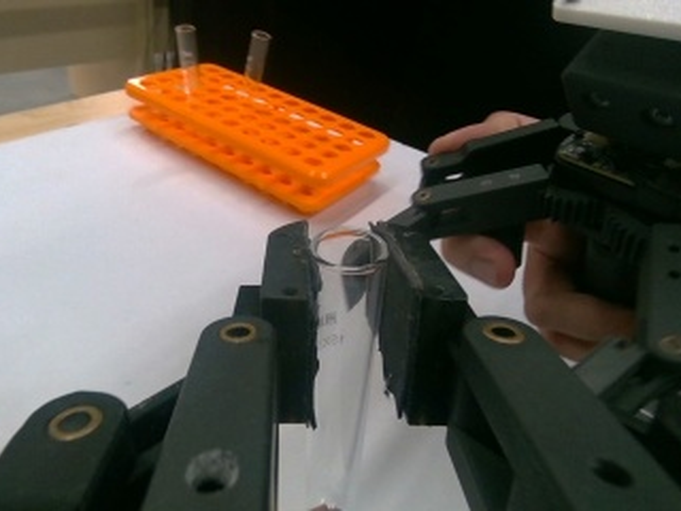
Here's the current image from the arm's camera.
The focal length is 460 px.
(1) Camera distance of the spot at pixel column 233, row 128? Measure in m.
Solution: 0.392 m
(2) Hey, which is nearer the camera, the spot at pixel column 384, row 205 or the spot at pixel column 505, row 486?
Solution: the spot at pixel column 505, row 486
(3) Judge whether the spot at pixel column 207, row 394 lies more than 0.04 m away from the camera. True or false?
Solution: true
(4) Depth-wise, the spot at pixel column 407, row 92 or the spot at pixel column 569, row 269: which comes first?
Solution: the spot at pixel column 569, row 269
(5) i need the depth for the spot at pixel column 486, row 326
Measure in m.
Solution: 0.076 m
